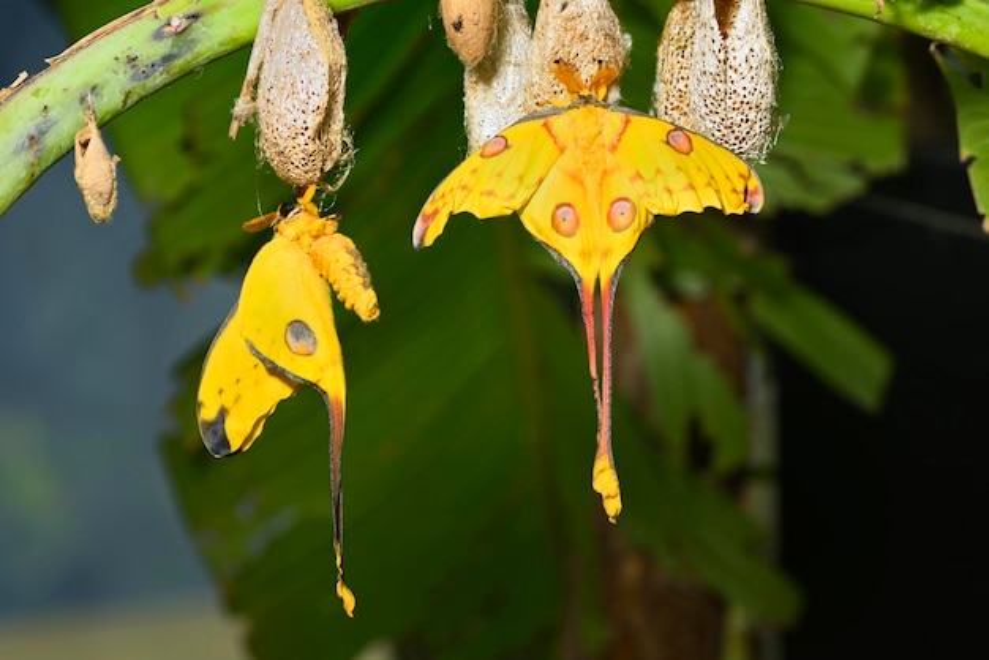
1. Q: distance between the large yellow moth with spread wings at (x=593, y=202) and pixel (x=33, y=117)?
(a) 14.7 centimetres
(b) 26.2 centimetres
(b) 26.2 centimetres
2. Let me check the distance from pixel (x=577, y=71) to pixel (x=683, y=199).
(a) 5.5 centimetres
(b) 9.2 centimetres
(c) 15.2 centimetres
(b) 9.2 centimetres
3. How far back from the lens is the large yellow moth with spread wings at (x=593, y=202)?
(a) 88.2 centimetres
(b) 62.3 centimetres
(a) 88.2 centimetres
